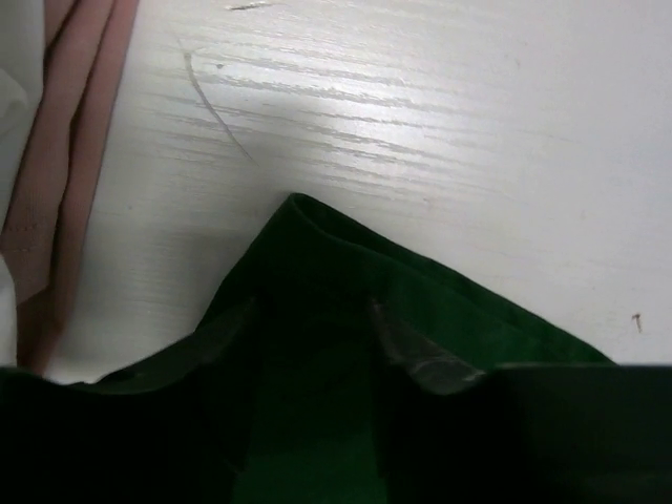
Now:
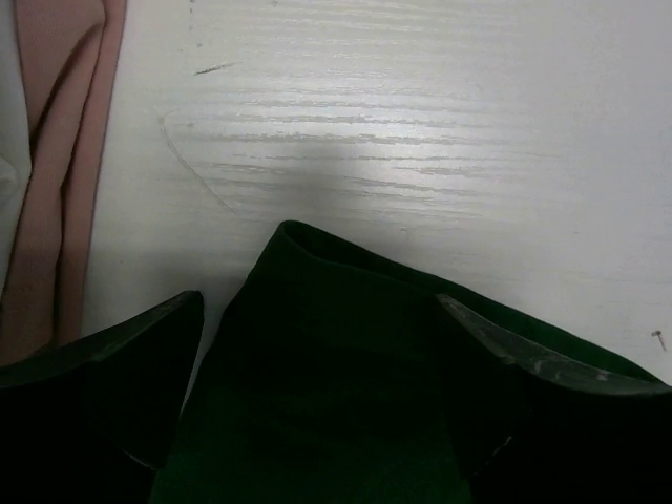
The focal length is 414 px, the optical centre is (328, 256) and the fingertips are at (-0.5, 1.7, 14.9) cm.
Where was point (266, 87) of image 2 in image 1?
[305, 35]
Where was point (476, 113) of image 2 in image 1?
[509, 90]
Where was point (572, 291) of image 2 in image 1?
[571, 272]
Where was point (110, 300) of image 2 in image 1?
[114, 247]
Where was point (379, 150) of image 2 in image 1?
[413, 117]
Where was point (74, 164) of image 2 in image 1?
[87, 94]
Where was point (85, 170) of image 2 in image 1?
[99, 102]
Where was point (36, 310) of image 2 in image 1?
[35, 252]
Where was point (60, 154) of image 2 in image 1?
[74, 80]
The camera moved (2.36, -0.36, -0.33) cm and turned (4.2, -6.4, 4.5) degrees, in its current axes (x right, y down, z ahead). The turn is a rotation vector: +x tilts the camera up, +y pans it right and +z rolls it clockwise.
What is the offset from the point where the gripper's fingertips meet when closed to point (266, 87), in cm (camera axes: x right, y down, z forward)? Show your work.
In image 1: (305, 35)
Lens distortion: small
Corrected for the turn = (305, 35) rotated by (-4.2, 6.4, -4.5) degrees = (336, 74)
Disparity in x = 336 − 266 = 70 px
Pixels from centre = 336 − 328 = 8 px
Depth = (focal length × move right − pixels from centre × move ahead) / disparity = (414 × 2.36 − 8 × (-0.33)) / 70 = (977.04 − (-2.64)) / 70 = 979.68 / 70 = 14.0 cm
Right of the camera = (x − centre x) × depth / focal length = (266 − 328) × 14.0 / 414 = -2.1 cm
Down from the camera = (y − centre y) × depth / focal length = (87 − 256) × 14.0 / 414 = -5.7 cm
From the fingertips = (right, down, depth) − fingertips = (-2.1, -5.7, 14.0) − (-0.5, 1.7, 14.9) = (-1.6, -7.4, -0.9) cm
Would the fingertips close on that exact spot? no
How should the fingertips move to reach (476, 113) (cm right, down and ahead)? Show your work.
In image 1: (509, 90)
Lens distortion: small
Corrected for the turn = (509, 90) rotated by (-4.2, 6.4, -4.5) degrees = (548, 101)
Disparity in x = 548 − 476 = 72 px
Pixels from centre = 548 − 328 = 220 px
Depth = (focal length × move right − pixels from centre × move ahead) / disparity = (414 × 2.36 − 220 × (-0.33)) / 72 = (977.04 − (-72.6)) / 72 = 1049.64 / 72 = 14.6 cm
Right of the camera = (x − centre x) × depth / focal length = (476 − 328) × 14.6 / 414 = 5.2 cm
Down from the camera = (y − centre y) × depth / focal length = (113 − 256) × 14.6 / 414 = -5.0 cm
From the fingertips = (right, down, depth) − fingertips = (5.2, -5.0, 14.6) − (-0.5, 1.7, 14.9) = (5.7, -6.7, -0.3) cm
Would the fingertips close on that exact spot? no
